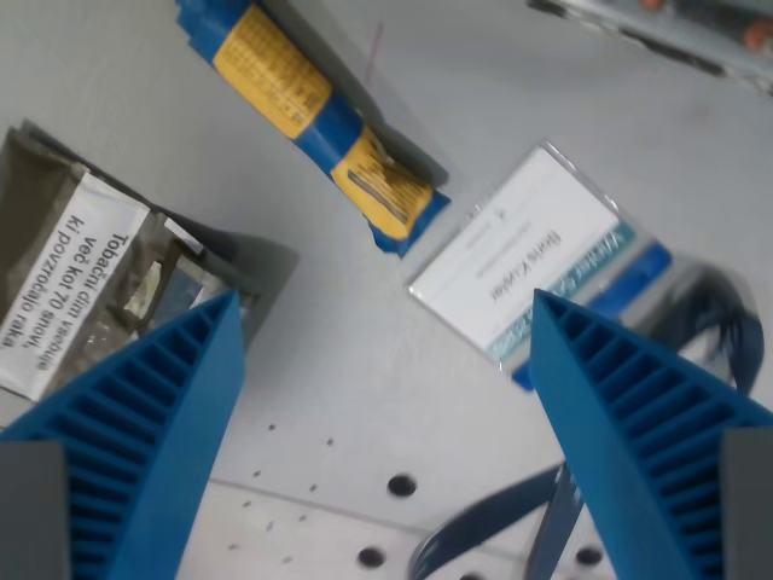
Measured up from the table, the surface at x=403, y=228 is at 3 centimeters.
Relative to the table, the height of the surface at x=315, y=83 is 3 centimeters.
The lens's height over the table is 37 centimeters.
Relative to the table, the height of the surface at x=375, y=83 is 0 centimeters.
